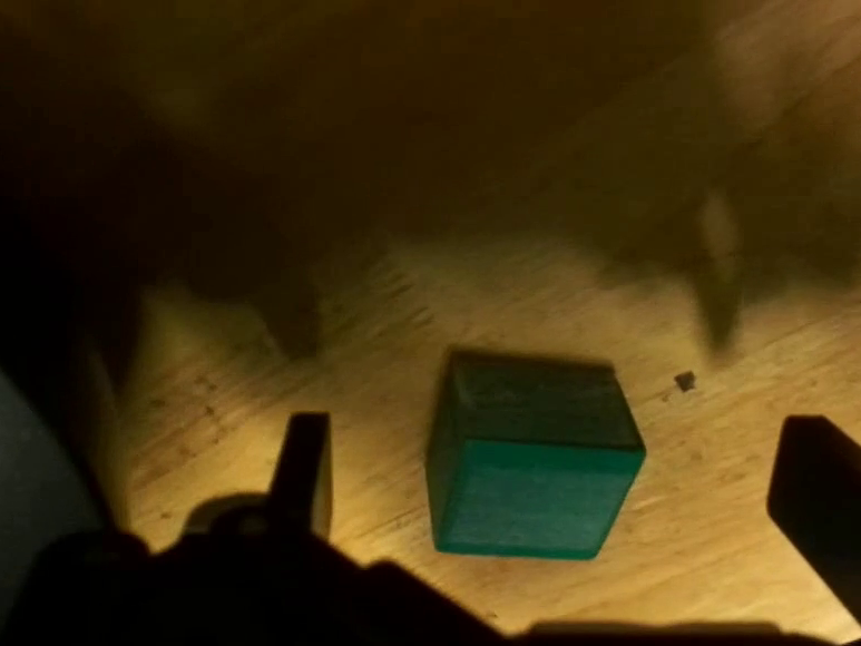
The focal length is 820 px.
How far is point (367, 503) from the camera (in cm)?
21.1
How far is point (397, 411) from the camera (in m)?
0.191
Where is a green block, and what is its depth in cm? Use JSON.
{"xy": [536, 441], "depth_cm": 16.4}
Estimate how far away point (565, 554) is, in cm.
18.5
